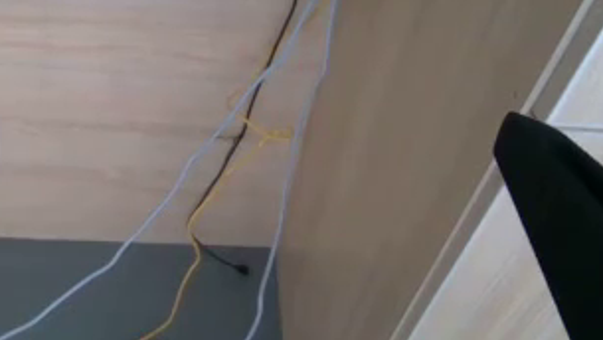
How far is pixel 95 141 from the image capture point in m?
1.115

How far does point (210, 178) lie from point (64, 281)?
1.146ft

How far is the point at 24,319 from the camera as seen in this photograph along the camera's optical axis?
3.874 ft

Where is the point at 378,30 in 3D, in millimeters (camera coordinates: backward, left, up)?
(-759, -83, 153)

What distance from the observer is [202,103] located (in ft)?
3.511

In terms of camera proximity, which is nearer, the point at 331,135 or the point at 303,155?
the point at 331,135

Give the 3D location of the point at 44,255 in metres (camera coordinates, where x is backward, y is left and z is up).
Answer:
(-1.269, 0.496, -0.168)

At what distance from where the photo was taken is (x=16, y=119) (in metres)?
1.065

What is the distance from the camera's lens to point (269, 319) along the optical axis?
126.1 centimetres

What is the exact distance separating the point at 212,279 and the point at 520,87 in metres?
0.927

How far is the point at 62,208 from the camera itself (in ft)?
4.067

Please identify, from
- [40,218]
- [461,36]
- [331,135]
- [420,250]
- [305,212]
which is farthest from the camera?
[40,218]

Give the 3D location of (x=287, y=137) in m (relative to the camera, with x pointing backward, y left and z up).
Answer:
(-1.129, 0.023, 0.054)

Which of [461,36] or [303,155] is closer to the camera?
[461,36]

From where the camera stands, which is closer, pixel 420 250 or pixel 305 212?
pixel 420 250

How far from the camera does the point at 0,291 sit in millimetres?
1205

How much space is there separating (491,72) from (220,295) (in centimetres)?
87.5

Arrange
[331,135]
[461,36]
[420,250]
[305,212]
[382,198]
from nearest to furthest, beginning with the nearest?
1. [461,36]
2. [420,250]
3. [382,198]
4. [331,135]
5. [305,212]

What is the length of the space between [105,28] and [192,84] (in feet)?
0.528

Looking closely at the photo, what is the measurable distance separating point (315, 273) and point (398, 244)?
0.362 m

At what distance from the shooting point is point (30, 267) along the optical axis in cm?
124.7

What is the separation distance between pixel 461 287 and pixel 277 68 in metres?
0.531

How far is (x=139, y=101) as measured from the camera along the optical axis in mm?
1056
